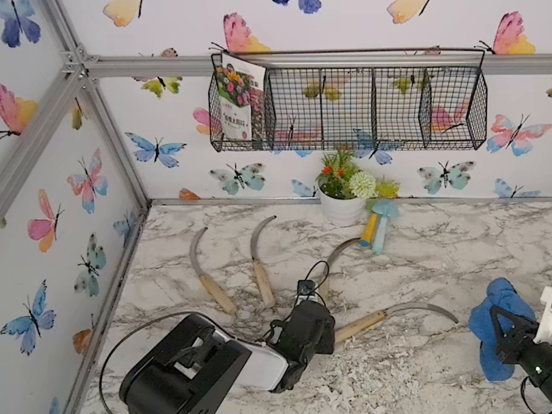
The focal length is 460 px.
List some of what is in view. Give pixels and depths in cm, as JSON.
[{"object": "seed packet in basket", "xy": [238, 82], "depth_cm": 89.5}, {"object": "white pot with plant", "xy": [347, 190], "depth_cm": 107.1}]
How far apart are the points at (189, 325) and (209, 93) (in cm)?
53.5
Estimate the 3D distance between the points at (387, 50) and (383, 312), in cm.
54.4
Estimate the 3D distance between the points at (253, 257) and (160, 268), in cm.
22.4
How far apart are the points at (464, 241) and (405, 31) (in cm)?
51.3
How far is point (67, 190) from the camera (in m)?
0.972
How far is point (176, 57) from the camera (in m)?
0.959
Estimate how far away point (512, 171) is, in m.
1.187
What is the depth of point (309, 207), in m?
1.223
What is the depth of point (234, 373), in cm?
53.1
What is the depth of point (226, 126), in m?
0.964
